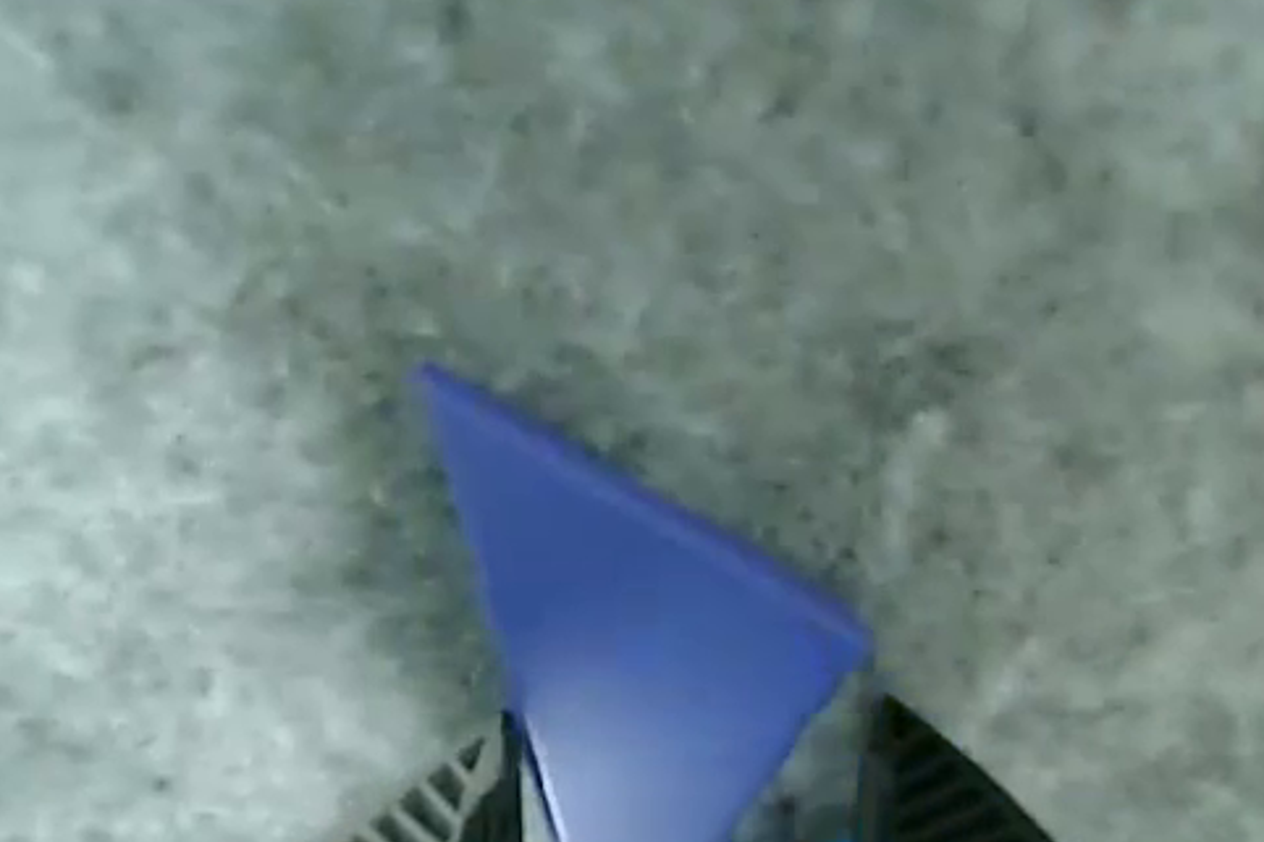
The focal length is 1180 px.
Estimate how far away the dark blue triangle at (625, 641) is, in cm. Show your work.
Actual span ≈ 3.0 cm
Edge pixels: (509, 678), (810, 585)
Span in the image = sqrt((810 - 509)^2 + (678 - 585)^2) = 315 px
Depth = focal length * actual span / span in the image = 1180 * 3.0 / 315 = 11.2 cm
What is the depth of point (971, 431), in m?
0.11
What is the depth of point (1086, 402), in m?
0.11
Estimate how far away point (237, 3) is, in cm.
9.5
